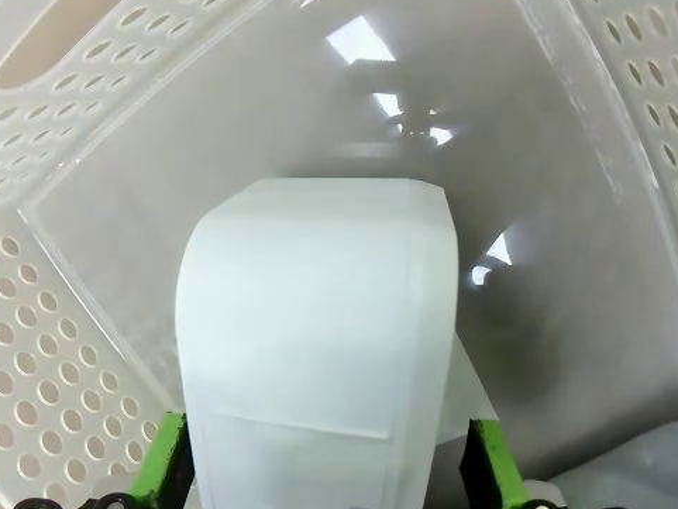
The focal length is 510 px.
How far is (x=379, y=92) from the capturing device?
133 mm

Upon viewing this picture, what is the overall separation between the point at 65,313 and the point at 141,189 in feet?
0.209

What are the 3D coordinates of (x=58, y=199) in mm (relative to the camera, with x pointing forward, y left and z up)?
(166, 101, 21)

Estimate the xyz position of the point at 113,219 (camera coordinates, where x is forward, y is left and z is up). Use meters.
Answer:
(0.164, 0.077, 0.013)

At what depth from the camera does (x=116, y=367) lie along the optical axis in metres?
0.185

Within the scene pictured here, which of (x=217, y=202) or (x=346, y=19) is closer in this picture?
(x=346, y=19)

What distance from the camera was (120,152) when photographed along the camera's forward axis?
0.155 metres

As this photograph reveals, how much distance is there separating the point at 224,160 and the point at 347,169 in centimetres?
3.7

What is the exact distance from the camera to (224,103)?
0.143 m

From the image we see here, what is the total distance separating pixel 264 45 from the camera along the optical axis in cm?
13.5

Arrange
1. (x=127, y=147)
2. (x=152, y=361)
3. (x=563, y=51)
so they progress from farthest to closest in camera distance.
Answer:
1. (x=152, y=361)
2. (x=127, y=147)
3. (x=563, y=51)

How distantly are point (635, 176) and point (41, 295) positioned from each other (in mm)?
200

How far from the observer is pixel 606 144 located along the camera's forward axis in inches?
4.88

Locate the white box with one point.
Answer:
(320, 333)

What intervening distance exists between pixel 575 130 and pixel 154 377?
166 millimetres

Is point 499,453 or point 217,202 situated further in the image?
point 217,202

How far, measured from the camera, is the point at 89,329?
0.595 feet

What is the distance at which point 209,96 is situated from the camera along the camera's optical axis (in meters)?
0.143
